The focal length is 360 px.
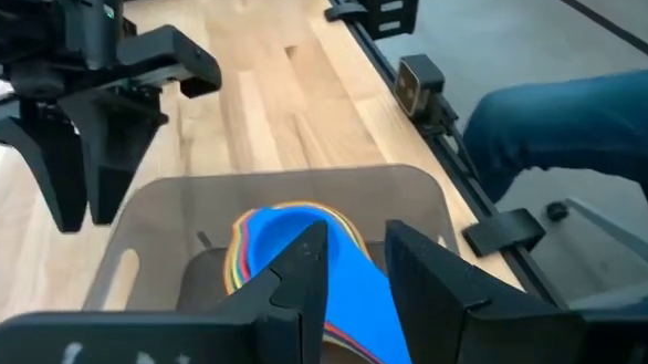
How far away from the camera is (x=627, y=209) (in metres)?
1.03

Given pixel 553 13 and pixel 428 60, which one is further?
pixel 553 13

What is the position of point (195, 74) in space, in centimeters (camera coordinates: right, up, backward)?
(-7.4, 6.2, -20.4)

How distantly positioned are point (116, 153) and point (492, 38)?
1790 millimetres

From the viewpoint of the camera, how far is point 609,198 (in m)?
1.06

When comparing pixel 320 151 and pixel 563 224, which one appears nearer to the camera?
pixel 320 151

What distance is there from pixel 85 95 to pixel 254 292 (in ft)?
0.65

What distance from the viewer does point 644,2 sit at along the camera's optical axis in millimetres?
1742

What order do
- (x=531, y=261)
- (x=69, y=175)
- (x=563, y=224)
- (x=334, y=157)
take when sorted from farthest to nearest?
(x=563, y=224) → (x=334, y=157) → (x=531, y=261) → (x=69, y=175)

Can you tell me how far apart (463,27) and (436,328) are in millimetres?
1907

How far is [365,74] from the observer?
427mm

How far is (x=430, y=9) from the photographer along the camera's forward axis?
1.81 m

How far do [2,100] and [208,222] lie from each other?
15.9 centimetres

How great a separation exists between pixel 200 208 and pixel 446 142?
0.766 ft

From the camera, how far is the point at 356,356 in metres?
0.24

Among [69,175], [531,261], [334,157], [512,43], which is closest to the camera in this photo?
[69,175]

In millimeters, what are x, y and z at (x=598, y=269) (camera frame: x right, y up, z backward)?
(718, -228, -924)

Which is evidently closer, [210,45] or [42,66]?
[42,66]

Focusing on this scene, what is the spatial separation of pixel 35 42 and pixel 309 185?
0.21m

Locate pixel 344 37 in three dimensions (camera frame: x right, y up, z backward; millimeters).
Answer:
(28, 197, -484)

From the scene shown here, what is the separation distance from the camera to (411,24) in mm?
753

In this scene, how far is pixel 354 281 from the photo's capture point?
197 mm

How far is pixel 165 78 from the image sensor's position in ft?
0.67
